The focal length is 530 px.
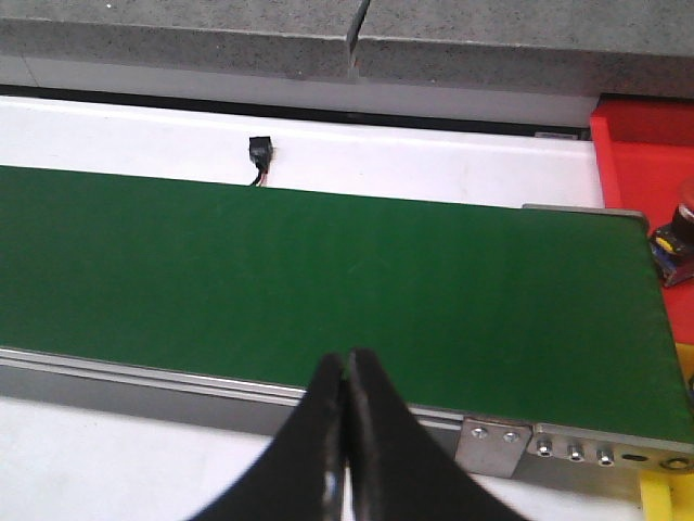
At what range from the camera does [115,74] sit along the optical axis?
566mm

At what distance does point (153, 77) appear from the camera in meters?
0.557

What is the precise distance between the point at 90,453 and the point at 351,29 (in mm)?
386

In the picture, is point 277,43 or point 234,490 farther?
point 277,43

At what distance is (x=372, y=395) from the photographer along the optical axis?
91mm

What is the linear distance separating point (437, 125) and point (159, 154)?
0.273 meters

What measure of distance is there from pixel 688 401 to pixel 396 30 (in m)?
0.353

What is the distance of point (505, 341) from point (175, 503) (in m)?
0.211

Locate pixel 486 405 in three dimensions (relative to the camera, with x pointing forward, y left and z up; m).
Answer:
(0.269, -0.071, -0.079)

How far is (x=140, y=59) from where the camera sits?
526 mm

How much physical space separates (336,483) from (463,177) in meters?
0.430

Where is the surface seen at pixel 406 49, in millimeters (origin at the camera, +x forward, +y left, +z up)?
(460, -53, 170)

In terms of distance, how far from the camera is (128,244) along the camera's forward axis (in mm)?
353

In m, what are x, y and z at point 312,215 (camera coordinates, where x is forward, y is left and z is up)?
(0.361, 0.021, 0.022)

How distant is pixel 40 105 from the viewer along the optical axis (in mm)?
584

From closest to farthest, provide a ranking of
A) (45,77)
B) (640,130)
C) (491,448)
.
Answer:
(491,448) < (640,130) < (45,77)

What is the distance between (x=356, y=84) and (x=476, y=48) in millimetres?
118

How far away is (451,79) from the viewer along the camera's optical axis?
47.3 cm

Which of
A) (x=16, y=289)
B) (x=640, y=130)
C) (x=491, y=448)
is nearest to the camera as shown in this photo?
(x=491, y=448)

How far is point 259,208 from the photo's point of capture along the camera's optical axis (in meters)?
0.368

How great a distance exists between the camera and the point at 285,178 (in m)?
0.487

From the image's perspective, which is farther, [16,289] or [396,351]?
[16,289]

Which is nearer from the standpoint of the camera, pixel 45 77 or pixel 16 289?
pixel 16 289
